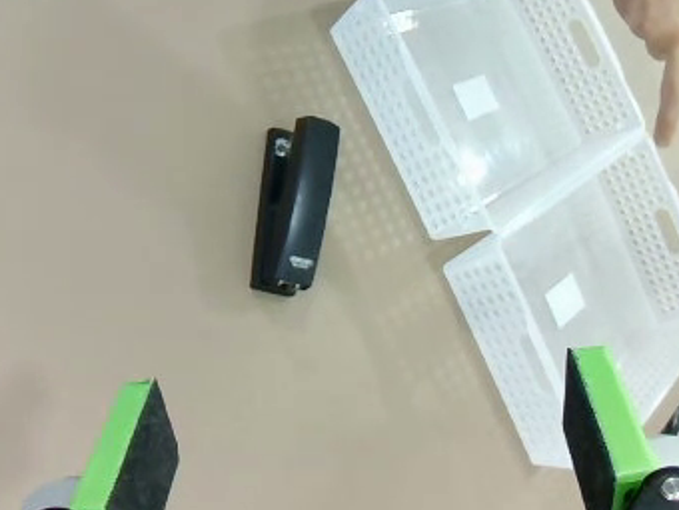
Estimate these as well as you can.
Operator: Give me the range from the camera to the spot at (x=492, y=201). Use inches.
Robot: About 24 inches from the camera.
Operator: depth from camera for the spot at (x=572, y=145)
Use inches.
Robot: That's 28 inches.
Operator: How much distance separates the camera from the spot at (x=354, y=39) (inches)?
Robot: 22 inches or so.
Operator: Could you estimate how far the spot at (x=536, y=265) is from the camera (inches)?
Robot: Close to 26 inches.
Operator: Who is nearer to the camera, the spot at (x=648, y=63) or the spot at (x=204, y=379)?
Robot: the spot at (x=204, y=379)
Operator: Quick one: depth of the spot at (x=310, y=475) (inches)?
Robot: Its depth is about 19 inches.
